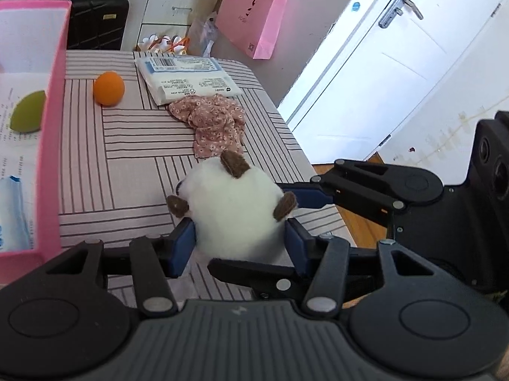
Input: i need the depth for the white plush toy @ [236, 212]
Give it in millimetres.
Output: 150 mm.
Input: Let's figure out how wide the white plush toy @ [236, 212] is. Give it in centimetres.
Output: 7 cm.
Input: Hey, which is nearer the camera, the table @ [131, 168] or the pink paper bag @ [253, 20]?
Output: The table.
